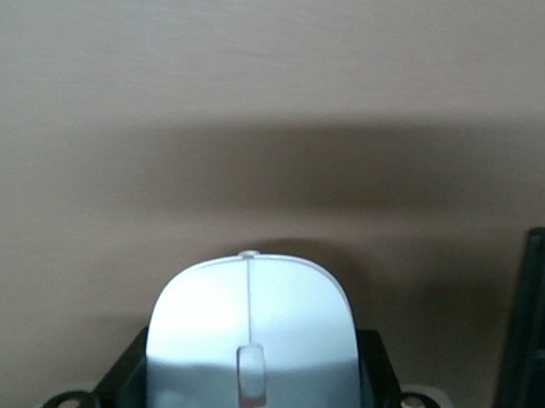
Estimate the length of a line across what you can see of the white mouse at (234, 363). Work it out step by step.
Actual size ≈ 5.5 cm
Edges: (148, 363), (357, 363)
Size in the image = 357 − 148 = 209 px
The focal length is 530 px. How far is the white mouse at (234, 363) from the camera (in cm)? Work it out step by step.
Depth = focal length × actual size / size in the image = 530 × 5.5 / 209 = 13.9 cm
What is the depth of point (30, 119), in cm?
16.7
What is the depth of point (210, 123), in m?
0.17
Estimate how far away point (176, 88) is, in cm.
16.7
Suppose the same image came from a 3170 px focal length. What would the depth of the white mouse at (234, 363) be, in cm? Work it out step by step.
Depth = focal length × actual size / size in the image = 3170 × 5.5 / 209 = 83.4 cm
